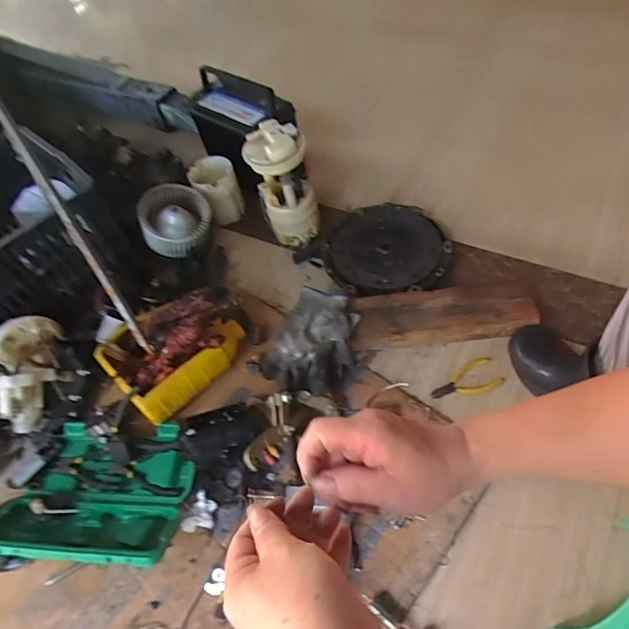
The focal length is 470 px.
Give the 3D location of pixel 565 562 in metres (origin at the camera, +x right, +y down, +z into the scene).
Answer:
(0.340, 0.336, 0.638)

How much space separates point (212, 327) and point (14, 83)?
1279mm

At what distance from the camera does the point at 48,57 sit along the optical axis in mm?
1445

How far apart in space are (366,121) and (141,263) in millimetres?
648

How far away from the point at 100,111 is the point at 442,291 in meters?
1.257

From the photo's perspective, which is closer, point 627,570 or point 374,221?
point 627,570

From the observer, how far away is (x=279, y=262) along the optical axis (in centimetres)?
100.8

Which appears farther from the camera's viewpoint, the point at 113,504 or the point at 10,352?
the point at 10,352

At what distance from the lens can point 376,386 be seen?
81.5 centimetres

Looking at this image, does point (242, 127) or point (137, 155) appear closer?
point (242, 127)

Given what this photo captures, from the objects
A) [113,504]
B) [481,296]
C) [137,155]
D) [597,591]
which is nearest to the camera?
[597,591]

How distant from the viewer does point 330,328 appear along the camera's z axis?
795mm

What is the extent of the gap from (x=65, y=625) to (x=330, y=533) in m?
0.577

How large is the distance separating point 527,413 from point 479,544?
40.2 cm

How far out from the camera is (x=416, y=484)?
1.065 ft

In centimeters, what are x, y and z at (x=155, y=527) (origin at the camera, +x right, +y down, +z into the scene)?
(-23.7, 31.6, 69.9)

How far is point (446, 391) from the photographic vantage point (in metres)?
0.798

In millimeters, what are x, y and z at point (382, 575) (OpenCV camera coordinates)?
(93, 359, 648)

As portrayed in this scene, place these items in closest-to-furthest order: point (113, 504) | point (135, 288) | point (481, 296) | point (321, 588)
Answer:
point (321, 588)
point (113, 504)
point (481, 296)
point (135, 288)

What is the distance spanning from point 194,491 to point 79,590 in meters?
0.210

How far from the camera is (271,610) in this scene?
25.4 cm

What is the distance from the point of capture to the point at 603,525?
637 millimetres

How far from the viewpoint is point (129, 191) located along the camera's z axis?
1.087 meters
